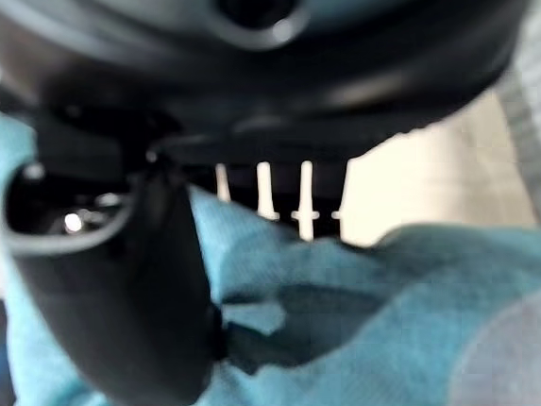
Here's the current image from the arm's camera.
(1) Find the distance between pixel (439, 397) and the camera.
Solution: 10.2 cm
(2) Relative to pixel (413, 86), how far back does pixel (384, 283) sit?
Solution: 6.1 cm
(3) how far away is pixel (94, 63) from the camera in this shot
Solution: 5.2 cm
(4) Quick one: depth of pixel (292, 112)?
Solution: 6.3 cm
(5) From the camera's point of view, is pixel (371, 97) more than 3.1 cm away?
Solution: yep
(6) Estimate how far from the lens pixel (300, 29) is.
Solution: 5.5 cm
